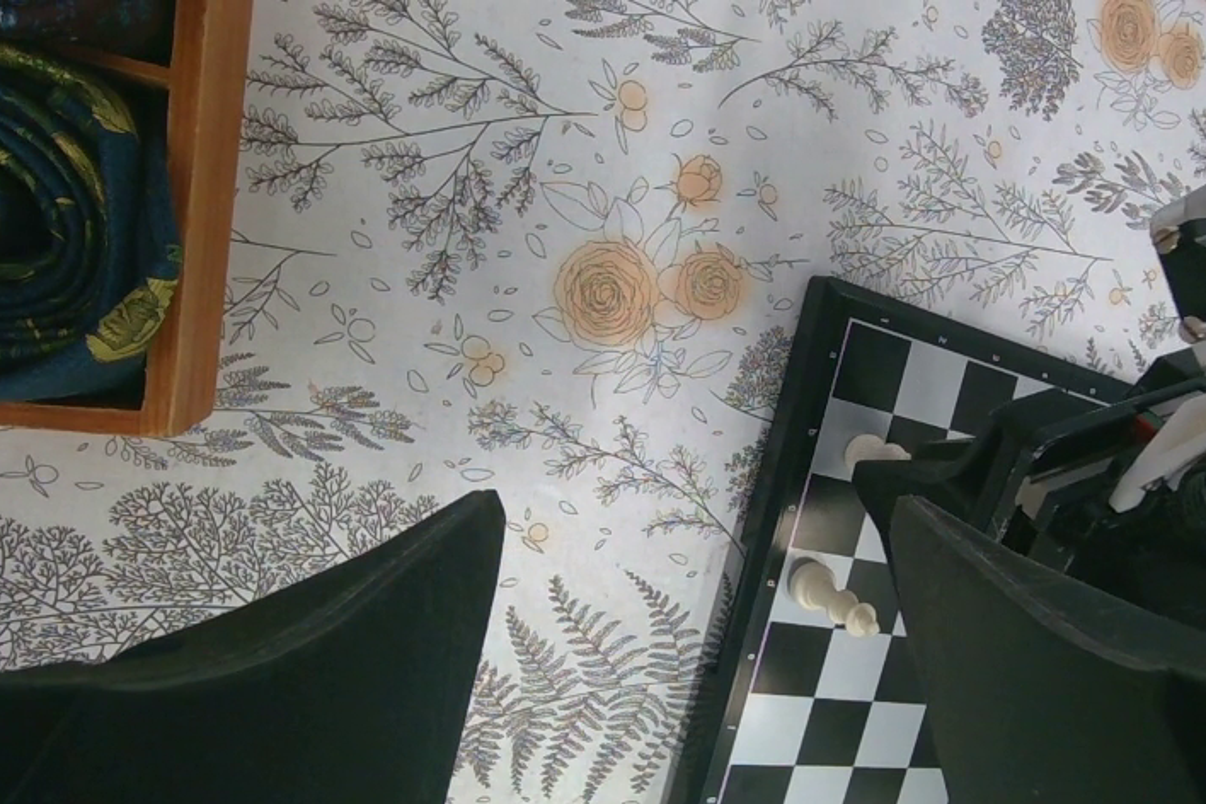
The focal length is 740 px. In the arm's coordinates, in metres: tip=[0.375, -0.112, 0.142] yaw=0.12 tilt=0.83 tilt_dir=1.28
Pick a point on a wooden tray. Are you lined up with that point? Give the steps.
Wooden tray: pixel (203, 77)
Where the gripper would land if lowered straight down: (558, 424)
Error right in the image ≈ -0.095 m
Error up in the image ≈ 0.097 m
Image right, in the arm's axes = (cos(yaw), sin(yaw)) = (cos(0.12), sin(0.12)) = (0.993, 0.120)
Image up, in the arm's axes = (-sin(yaw), cos(yaw)) = (-0.120, 0.993)
Move = error right · image right + error up · image up = -0.095 · (0.993, 0.120) + 0.097 · (-0.120, 0.993) = (-0.106, 0.085) m
Target = tip + move = (0.375, -0.112) + (-0.106, 0.085) = (0.269, -0.027) m
Distance to move = √((-0.106)² + 0.085²) = 0.136 m
Lined up (within 0.02 m)? 0.136 ≥ 0.02, so no
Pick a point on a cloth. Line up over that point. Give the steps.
Cloth: pixel (82, 246)
Where the gripper would land if lowered straight down: (558, 424)
Error right in the image ≈ -0.126 m
Error up in the image ≈ 0.057 m
Image right, in the arm's axes = (cos(yaw), sin(yaw)) = (cos(0.12), sin(0.12)) = (0.993, 0.120)
Image up, in the arm's axes = (-sin(yaw), cos(yaw)) = (-0.120, 0.993)
Move = error right · image right + error up · image up = -0.126 · (0.993, 0.120) + 0.057 · (-0.120, 0.993) = (-0.132, 0.041) m
Target = tip + move = (0.375, -0.112) + (-0.132, 0.041) = (0.243, -0.071) m
Distance to move = √((-0.132)² + 0.041²) = 0.138 m
Lined up before moving (within 0.02 m)? 0.138 ≥ 0.02, so no
